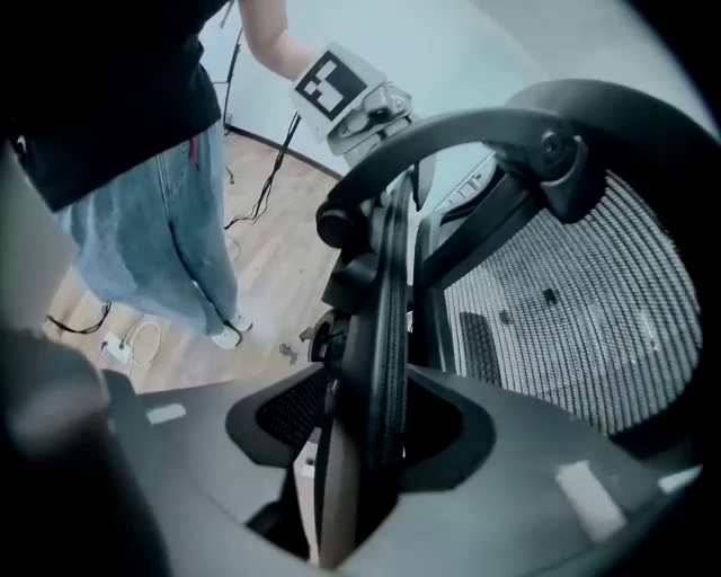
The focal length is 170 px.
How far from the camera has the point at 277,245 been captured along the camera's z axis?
3.903ft

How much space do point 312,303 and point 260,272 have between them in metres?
0.409

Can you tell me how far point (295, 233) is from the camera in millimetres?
1318

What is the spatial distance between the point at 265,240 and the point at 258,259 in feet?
0.599

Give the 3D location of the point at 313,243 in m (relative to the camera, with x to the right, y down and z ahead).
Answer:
(-0.392, -0.335, 1.347)

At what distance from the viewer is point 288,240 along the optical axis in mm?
1259

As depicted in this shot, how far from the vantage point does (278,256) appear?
1.149 metres

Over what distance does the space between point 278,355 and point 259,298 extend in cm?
36.8

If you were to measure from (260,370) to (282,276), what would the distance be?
23.67 inches

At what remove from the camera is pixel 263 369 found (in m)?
0.773

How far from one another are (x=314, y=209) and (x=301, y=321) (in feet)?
3.716

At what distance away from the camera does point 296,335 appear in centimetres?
95.2

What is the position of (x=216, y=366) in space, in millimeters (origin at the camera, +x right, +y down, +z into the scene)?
(-747, 424, 671)

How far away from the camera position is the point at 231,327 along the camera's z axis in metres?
0.792

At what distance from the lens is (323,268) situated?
127.3cm

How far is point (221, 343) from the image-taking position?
0.730m

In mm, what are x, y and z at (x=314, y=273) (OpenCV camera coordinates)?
(-342, -85, 1220)
